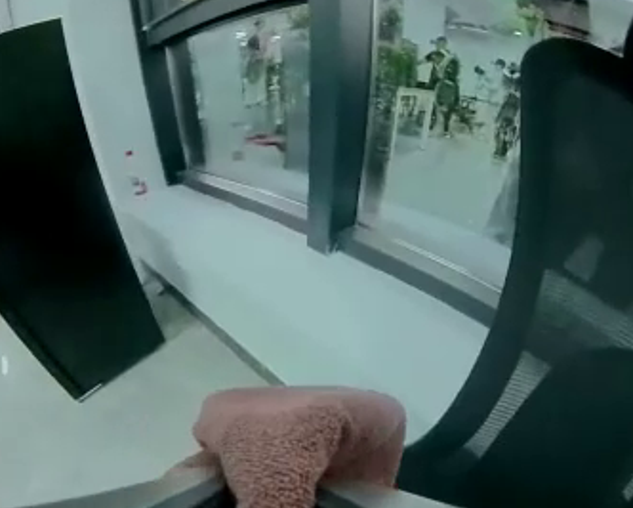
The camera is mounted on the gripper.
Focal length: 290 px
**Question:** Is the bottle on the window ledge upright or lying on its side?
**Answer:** Upright

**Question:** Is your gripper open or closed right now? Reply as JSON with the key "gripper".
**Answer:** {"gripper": "closed"}

**Question:** Check if the spot at <117, 197> is closer to camera than the spot at <485, 333>. Return JSON.
**Answer:** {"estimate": false}

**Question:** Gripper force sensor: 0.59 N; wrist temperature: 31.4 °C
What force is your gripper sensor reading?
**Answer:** The gripper force sensor reads 0.59 N.

**Question:** At what distance from the camera does the spot at <143, 365> appear, in millimeters? Return JSON.
**Answer:** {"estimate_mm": 888}

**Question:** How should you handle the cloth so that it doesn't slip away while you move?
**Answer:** Keep a firm, steady grip and move smoothly.

